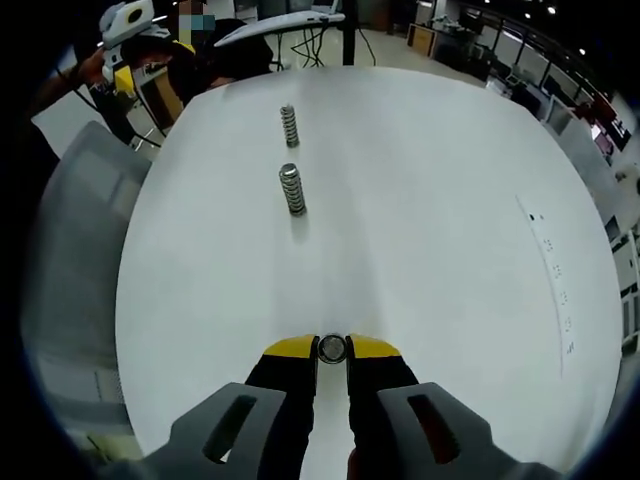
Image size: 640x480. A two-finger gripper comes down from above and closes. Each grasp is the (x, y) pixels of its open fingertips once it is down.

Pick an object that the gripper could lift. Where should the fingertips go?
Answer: [[270, 218], [317, 174]]

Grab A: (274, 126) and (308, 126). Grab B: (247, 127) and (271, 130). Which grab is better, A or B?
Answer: A

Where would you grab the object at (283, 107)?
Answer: [[274, 131], [306, 125]]

